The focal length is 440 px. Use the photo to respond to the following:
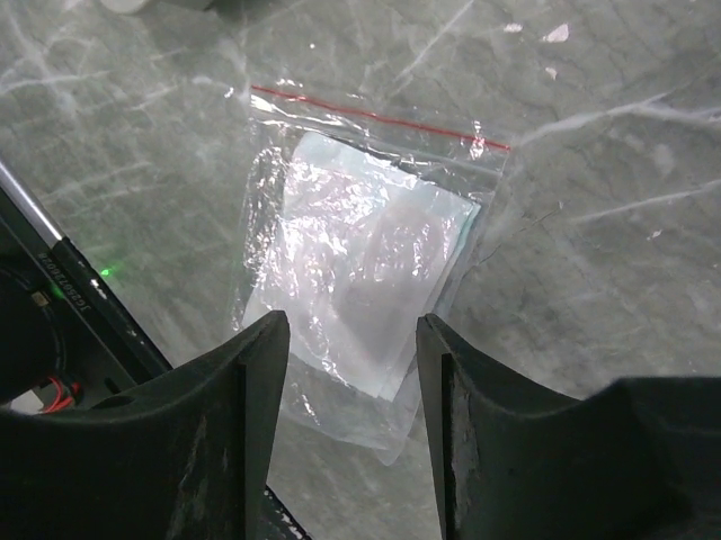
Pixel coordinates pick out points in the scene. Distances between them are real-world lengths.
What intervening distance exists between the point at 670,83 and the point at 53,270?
0.26 meters

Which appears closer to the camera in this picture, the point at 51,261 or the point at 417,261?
the point at 417,261

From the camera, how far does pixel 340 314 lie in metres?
0.18

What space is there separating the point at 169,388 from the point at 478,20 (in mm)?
130

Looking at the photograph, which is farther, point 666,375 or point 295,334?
point 295,334

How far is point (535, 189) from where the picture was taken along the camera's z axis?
14.3 centimetres

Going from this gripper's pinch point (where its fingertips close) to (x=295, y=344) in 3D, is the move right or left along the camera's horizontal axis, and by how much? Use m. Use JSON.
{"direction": "left", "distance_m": 0.028}

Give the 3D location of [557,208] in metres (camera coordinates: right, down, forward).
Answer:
(0.061, -0.019, 0.143)

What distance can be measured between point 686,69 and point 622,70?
0.02 m

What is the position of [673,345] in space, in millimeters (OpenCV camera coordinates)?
(102, 26, 146)

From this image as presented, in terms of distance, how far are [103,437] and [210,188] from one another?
0.15 metres

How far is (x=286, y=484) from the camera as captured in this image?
220 mm

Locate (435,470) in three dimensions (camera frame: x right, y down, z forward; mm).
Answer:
(17, 51, 110)

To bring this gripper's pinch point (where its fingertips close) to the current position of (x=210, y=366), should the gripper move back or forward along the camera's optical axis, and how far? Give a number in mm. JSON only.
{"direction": "back", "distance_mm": 57}

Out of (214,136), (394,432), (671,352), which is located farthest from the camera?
(394,432)

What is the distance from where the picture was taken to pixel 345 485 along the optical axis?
209 millimetres

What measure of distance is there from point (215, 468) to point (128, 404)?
1.7cm

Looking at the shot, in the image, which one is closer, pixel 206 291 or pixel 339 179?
pixel 339 179

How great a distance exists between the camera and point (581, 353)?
0.16 m

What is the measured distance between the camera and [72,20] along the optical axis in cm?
17.2

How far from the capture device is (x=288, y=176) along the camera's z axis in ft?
0.54

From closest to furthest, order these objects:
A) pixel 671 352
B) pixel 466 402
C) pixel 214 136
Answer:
1. pixel 466 402
2. pixel 671 352
3. pixel 214 136

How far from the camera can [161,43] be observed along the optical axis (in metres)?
0.16

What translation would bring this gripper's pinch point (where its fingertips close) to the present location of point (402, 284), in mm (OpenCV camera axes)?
(16, -10, 17)

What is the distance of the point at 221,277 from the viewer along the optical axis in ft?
0.62

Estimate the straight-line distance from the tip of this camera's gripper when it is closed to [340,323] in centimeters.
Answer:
3.3

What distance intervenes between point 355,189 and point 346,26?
0.175 ft
